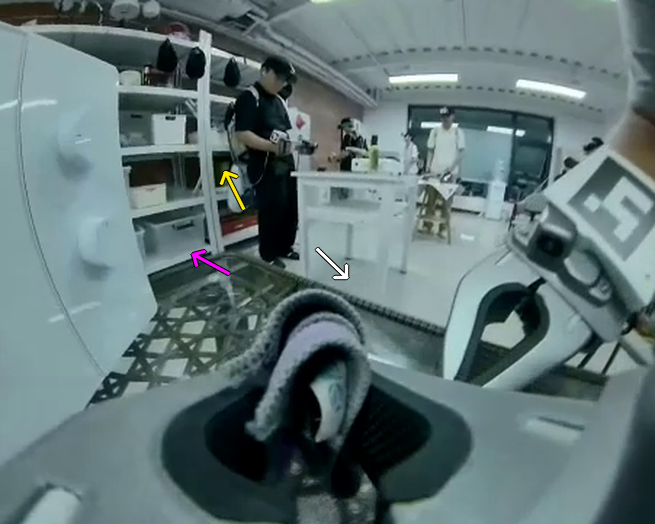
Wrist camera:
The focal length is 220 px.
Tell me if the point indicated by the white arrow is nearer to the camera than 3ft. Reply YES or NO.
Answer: NO.
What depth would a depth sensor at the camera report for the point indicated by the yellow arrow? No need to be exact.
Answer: 6ft.
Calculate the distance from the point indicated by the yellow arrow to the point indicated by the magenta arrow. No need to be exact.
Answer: 3ft.
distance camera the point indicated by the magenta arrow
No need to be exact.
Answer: 5ft.
